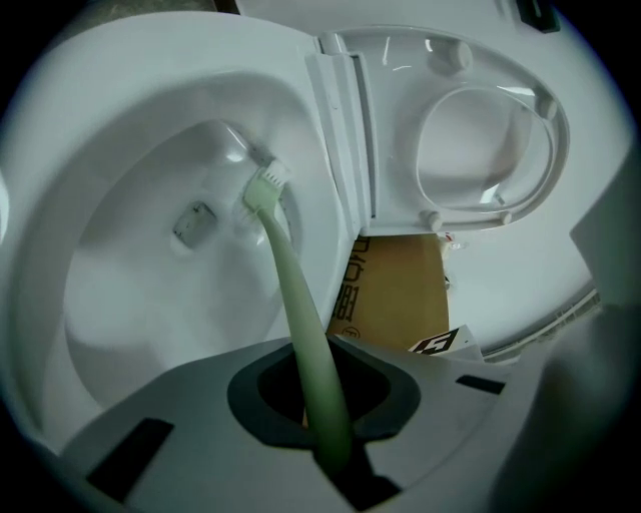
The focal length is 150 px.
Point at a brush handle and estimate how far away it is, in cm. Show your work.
Position in the image: (301, 314)
Opposite edges: (292, 343), (325, 335)
Span in pixels = √((325 - 292)² + (343 - 335)²) = 34 px
True span ≈ 2.0 cm
Depth = focal length × true span / span in pixels = 150 × 2.0 / 34 = 8.8 cm
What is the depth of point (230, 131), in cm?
15.9
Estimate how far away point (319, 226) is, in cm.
27.9
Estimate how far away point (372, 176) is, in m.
0.274
